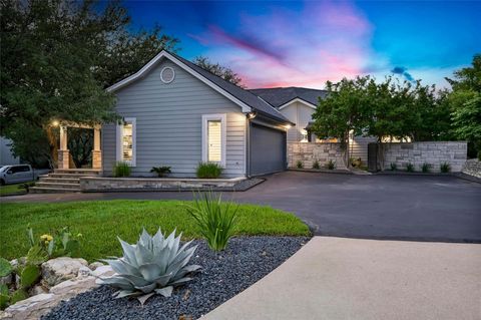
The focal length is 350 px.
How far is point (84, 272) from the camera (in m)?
3.883
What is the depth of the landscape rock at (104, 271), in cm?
386.4
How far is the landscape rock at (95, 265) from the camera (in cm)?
425.0
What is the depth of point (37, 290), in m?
3.870
